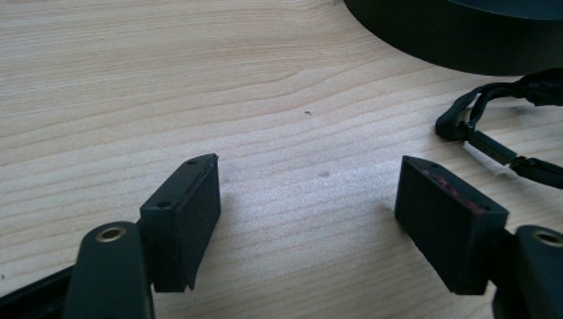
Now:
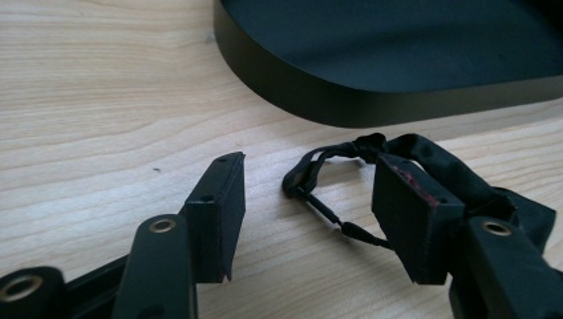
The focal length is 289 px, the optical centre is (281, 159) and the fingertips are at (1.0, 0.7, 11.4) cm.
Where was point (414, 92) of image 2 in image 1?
out of view
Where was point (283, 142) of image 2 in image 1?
[429, 89]
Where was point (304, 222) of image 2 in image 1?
[464, 166]
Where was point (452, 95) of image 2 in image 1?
out of view
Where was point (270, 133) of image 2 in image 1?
[412, 81]
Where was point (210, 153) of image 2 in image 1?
[356, 99]
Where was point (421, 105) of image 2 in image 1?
out of view
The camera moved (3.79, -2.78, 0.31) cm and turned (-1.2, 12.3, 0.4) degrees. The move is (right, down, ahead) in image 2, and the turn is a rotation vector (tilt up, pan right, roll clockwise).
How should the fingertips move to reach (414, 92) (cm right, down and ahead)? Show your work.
Same point in image 1: out of view, so can't triangulate
Depth ≈ 13.6 cm
Right of the camera = (x - centre x) * depth / focal length = (414 - 281) * 13.6 / 289 = 6.3 cm
Down from the camera = (y - centre y) * depth / focal length = (92 - 159) * 13.6 / 289 = -3.2 cm
From the fingertips = (right, down, depth) - fingertips = (6.3, -3.2, 13.6) - (1.0, 0.7, 11.4) = (5.3, -3.9, 2.2) cm
If I closed now, would that point be between the fingertips? no
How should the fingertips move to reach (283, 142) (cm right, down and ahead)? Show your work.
Same point in image 1: (429, 89)
Lens distortion: small
With the camera's turn undone = (429, 89) rotated by (1.2, -12.3, -0.4) degrees = (358, 88)
Disparity in x = 358 - 283 = 75 px
Pixels from centre = 358 - 281 = 77 px
Depth = (focal length * move right - pixels from centre * move ahead) / disparity = (289 * 3.79 - 77 * 0.31) / 75 = (1095.31 - 23.87) / 75 = 1071.44 / 75 = 14.3 cm
Right of the camera = (x - centre x) * depth / focal length = (283 - 281) * 14.3 / 289 = 0.1 cm
Down from the camera = (y - centre y) * depth / focal length = (142 - 159) * 14.3 / 289 = -0.8 cm
From the fingertips = (right, down, depth) - fingertips = (0.1, -0.8, 14.3) - (1.0, 0.7, 11.4) = (-0.9, -1.5, 2.9) cm
If I closed now, would that point be between the fingertips? no
